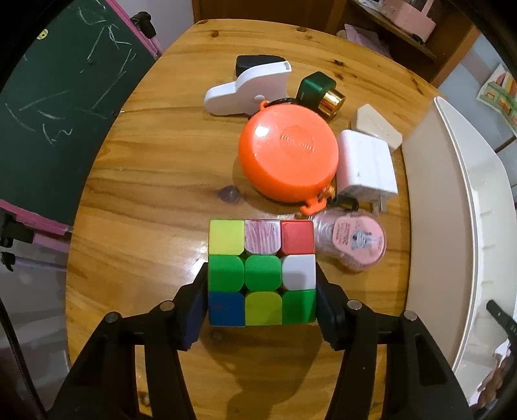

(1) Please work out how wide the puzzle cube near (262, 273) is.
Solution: 1.8 centimetres
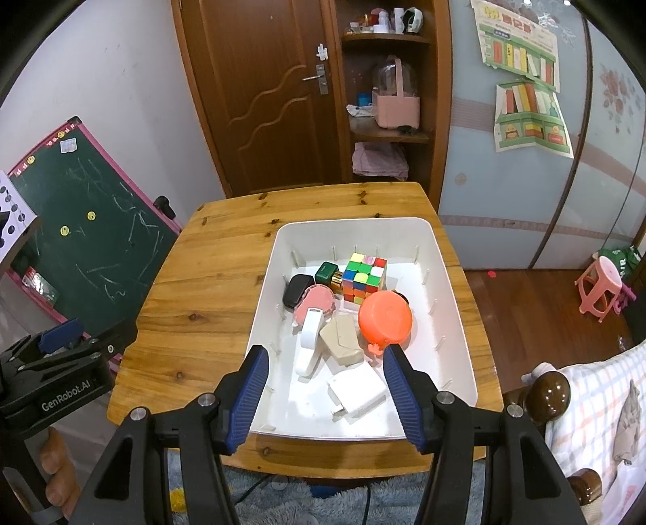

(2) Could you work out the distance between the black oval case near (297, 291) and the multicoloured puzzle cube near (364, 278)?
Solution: 10.7 centimetres
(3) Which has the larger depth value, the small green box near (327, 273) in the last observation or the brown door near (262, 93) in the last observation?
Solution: the brown door
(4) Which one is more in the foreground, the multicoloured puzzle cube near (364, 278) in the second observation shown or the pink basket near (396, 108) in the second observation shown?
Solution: the multicoloured puzzle cube
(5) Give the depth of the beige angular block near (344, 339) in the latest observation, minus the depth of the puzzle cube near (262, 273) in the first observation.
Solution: 20.1 centimetres
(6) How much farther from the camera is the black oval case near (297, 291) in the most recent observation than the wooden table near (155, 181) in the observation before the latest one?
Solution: 22.7 centimetres
